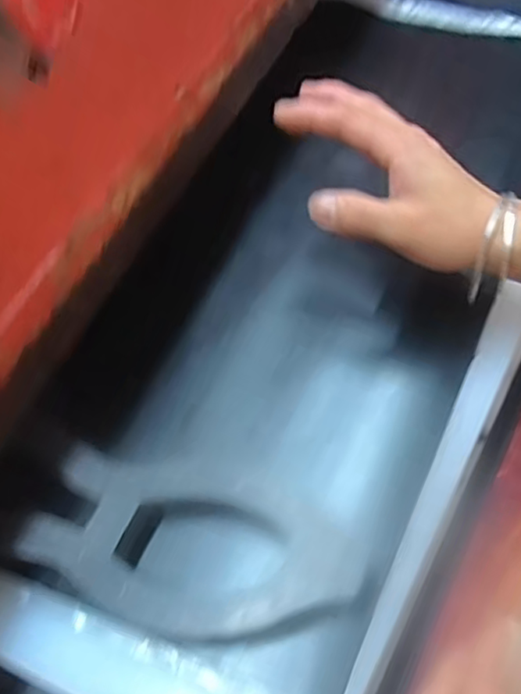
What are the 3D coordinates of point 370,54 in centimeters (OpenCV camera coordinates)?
(10.6, -24.9, 59.8)

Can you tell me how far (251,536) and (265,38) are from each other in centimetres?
34.4

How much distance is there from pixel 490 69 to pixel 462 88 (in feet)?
0.096

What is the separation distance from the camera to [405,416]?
36.6 cm

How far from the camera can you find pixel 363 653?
0.924ft

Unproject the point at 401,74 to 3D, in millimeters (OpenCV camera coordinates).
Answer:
(134, -234, 593)

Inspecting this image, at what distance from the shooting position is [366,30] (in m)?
0.595

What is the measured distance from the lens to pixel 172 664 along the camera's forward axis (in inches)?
11.56

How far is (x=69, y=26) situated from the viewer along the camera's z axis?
29.9 centimetres

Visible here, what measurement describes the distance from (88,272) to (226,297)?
0.298ft

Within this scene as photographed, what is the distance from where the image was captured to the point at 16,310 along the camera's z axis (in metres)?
0.336

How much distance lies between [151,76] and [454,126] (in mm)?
309

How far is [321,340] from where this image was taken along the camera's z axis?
1.316ft

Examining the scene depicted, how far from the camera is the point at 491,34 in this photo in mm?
542

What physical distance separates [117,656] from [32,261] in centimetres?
20.6

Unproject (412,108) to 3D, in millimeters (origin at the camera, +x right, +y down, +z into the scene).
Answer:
(147, -210, 601)

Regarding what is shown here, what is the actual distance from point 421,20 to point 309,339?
1.087 ft

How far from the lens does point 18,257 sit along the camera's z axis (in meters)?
0.338
